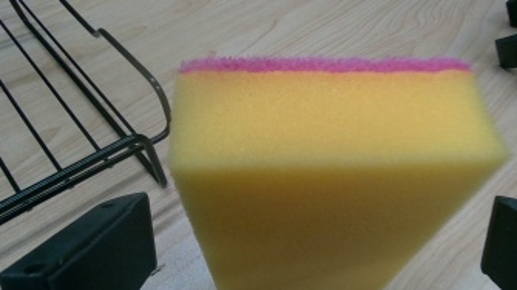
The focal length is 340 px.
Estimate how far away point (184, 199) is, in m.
0.070
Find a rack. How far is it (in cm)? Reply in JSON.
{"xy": [71, 168], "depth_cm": 13.1}
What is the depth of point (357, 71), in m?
0.077
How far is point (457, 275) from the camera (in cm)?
16.7
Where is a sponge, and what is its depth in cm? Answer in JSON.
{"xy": [335, 151], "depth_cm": 6.5}
